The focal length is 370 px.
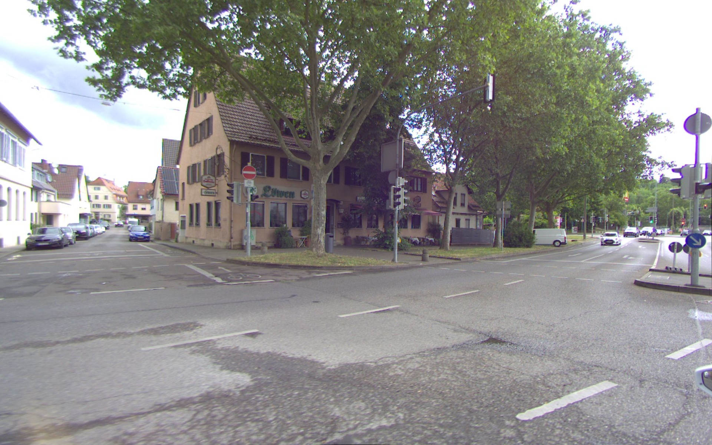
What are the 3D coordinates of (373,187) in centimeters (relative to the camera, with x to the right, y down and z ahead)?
(100, -233, 2374)

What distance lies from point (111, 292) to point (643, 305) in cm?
1139

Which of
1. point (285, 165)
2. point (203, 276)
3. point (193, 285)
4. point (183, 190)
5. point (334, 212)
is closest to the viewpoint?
point (193, 285)

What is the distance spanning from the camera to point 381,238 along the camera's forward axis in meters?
24.9

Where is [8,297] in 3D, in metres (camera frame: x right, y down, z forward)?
(-7.17, 1.43, 7.49)

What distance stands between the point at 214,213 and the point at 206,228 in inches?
63.4

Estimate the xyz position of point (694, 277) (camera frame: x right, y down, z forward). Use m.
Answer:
(10.67, 1.60, 11.61)

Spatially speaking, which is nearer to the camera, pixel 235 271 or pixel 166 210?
pixel 235 271

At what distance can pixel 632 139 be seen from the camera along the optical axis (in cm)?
2893

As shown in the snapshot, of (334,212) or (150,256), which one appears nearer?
(150,256)

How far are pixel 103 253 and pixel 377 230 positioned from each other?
15.5 metres

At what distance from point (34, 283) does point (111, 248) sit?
1235 cm

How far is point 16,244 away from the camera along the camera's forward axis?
76.7 ft

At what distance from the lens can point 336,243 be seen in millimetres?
26349

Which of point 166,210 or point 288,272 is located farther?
point 166,210

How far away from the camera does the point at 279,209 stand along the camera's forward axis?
29.9 meters

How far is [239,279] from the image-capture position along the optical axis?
10594 millimetres

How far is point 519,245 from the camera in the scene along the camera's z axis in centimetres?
2913

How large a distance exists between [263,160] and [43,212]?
3733 cm

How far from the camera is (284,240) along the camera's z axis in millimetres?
23382

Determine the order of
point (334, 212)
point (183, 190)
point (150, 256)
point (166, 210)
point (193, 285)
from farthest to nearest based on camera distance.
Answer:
1. point (166, 210)
2. point (183, 190)
3. point (334, 212)
4. point (150, 256)
5. point (193, 285)

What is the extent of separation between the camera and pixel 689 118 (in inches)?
393

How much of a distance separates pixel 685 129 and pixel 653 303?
218 inches
